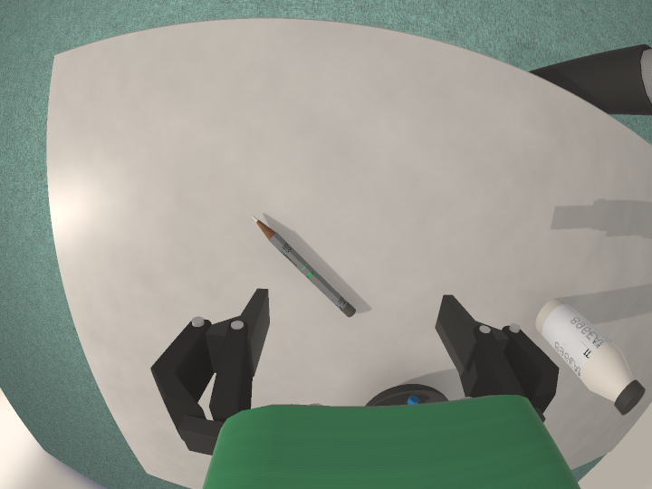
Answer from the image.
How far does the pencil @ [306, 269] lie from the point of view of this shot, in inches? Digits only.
9.6
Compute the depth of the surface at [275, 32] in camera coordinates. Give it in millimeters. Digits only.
189
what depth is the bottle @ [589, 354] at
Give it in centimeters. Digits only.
17.9
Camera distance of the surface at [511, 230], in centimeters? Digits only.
23.7
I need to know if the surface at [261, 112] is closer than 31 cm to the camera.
yes
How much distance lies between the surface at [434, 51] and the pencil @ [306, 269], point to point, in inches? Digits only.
8.2
